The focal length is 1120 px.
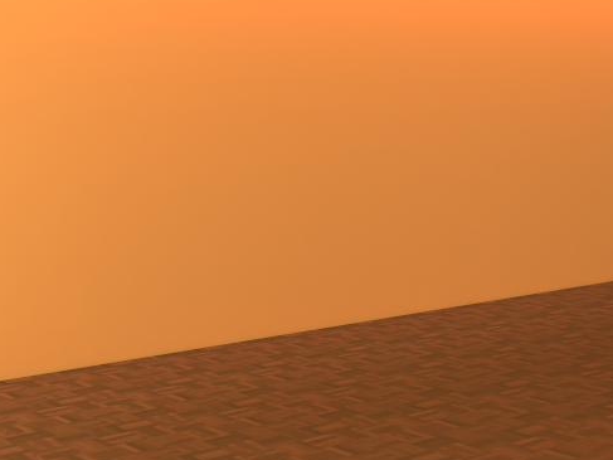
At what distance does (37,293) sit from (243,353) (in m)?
0.86

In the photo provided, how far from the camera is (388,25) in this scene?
5143 mm

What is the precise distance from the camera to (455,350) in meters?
4.44

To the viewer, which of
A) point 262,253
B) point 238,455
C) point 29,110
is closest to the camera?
point 238,455

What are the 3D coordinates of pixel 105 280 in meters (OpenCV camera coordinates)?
(-0.78, 0.19, 4.30)

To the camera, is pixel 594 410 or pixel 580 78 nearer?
pixel 594 410

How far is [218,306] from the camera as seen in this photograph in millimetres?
4639

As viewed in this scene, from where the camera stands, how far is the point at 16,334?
4.09m

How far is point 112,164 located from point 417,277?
68.0 inches

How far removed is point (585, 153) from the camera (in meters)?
6.10

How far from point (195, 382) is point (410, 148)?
183 cm

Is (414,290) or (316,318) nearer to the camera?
(316,318)

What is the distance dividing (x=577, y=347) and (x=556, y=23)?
6.95ft

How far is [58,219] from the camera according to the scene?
13.7ft

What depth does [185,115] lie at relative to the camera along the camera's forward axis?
14.7 feet

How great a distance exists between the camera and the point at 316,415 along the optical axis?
349cm

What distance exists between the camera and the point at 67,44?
4.14 metres

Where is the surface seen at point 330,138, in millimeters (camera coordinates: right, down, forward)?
(106, -409, 4962)

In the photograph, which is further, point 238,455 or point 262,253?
point 262,253

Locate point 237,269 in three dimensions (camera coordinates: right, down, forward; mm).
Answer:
(-291, 163, 4687)

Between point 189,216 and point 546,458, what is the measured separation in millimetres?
2003

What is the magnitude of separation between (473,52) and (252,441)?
9.54 feet

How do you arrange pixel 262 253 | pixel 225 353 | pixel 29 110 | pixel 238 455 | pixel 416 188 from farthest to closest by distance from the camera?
pixel 416 188, pixel 262 253, pixel 225 353, pixel 29 110, pixel 238 455
